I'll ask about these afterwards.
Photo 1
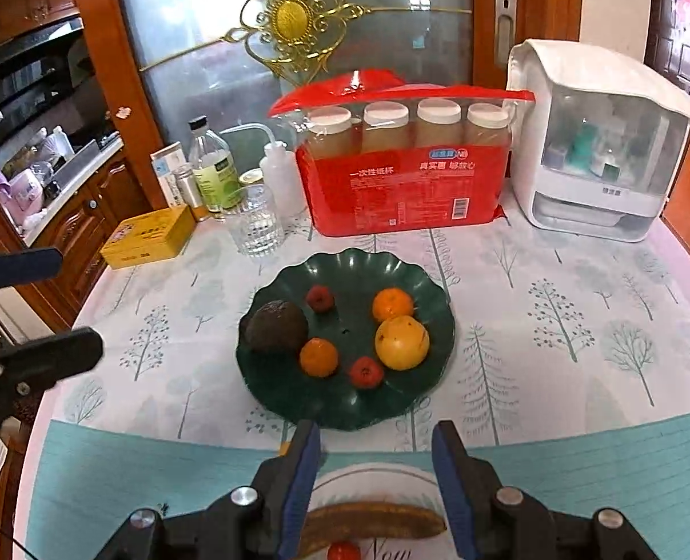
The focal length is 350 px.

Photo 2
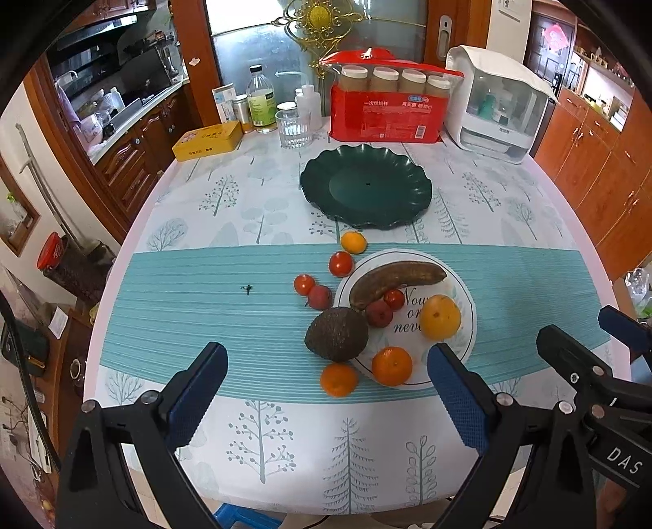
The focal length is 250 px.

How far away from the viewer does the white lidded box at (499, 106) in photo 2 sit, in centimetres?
40.7 cm
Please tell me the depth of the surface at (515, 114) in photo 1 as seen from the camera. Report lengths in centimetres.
39.8 cm
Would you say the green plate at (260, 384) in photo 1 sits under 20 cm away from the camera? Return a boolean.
False
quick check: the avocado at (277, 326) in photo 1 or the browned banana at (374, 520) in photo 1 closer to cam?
The browned banana
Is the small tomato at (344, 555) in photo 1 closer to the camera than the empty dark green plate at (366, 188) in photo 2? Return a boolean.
True
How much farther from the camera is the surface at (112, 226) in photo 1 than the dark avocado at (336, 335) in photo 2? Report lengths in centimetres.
119.0 cm
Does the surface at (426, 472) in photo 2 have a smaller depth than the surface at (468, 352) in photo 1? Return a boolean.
True
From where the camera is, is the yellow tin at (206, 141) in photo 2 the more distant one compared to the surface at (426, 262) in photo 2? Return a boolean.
True
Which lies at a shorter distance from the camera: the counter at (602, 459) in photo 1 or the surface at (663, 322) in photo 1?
The counter at (602, 459) in photo 1
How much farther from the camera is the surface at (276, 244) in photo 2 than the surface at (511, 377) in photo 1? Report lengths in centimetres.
5.7 cm
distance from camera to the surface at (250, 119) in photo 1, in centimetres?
60.7 cm
